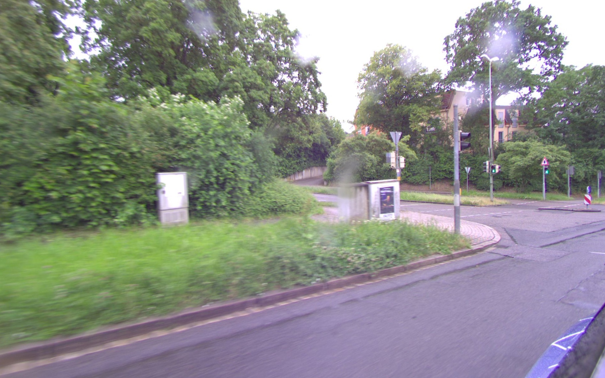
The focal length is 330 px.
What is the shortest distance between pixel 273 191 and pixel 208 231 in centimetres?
562

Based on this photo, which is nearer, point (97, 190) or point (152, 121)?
point (97, 190)

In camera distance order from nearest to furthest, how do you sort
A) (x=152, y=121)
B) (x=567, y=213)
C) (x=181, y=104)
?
(x=152, y=121) < (x=181, y=104) < (x=567, y=213)

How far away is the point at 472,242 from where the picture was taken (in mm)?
7923

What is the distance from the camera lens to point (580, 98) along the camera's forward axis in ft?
148

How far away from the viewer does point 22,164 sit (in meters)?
7.05

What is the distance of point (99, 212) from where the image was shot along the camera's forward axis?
26.0 ft

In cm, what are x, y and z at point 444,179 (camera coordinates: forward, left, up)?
(4276, -1829, 122)

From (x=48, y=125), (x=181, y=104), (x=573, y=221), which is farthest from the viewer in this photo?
(x=573, y=221)

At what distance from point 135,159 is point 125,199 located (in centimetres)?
103

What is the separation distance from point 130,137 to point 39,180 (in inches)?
83.7

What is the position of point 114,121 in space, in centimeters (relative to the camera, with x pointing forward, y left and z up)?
(839, 484, 167)

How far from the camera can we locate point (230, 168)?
33.4 ft

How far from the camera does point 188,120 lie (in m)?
10.4

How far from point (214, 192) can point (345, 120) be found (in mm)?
38978

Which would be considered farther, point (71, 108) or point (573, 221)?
point (573, 221)

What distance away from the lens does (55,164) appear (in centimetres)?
738

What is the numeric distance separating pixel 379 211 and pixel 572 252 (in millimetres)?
4259

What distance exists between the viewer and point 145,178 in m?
8.59

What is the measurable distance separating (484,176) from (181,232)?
43.3 meters

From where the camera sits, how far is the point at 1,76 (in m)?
7.10

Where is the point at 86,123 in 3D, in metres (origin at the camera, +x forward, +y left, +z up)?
(7.65, 5.08, 1.47)

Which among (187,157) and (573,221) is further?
(573,221)
